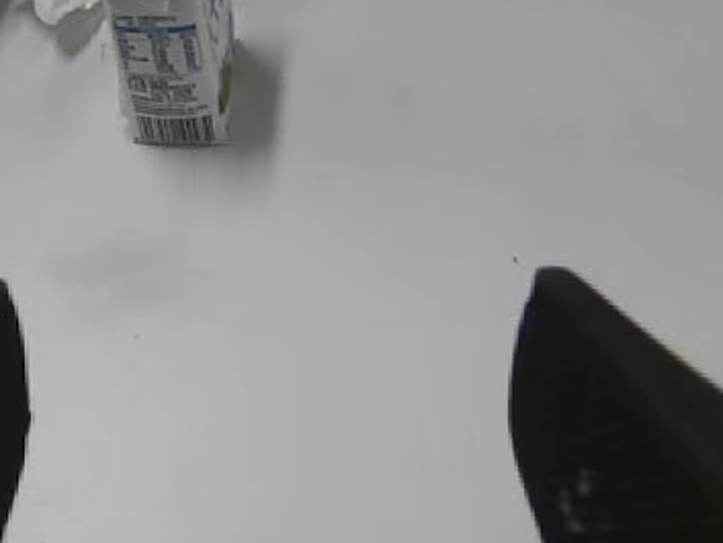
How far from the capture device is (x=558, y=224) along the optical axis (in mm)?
396

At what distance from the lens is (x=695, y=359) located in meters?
0.369

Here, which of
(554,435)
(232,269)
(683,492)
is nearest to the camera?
(683,492)

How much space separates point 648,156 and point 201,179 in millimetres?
180

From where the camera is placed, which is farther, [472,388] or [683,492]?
[472,388]

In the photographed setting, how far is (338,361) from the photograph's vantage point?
363 millimetres

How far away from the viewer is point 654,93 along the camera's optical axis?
0.431 metres

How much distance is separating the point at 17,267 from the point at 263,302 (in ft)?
0.313

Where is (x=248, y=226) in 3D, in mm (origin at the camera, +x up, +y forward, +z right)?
(17, 390, -44)

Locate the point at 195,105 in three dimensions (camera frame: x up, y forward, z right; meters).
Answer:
(0.064, 0.383, -0.064)

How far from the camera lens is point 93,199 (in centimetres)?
39.4

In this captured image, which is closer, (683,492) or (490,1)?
(683,492)

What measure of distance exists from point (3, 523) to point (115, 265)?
272 millimetres

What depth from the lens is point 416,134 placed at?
0.416 meters

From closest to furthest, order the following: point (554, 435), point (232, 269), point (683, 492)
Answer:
point (683, 492) < point (554, 435) < point (232, 269)

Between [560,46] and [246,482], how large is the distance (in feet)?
0.767

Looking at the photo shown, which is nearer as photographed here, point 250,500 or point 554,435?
point 554,435

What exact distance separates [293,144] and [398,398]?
0.383ft

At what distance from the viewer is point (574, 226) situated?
39.5cm

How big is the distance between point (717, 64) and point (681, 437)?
15.30 inches

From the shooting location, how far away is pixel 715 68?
440mm

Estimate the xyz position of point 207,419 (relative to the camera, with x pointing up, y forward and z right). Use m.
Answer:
(-0.050, 0.350, -0.053)

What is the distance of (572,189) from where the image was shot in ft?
1.326
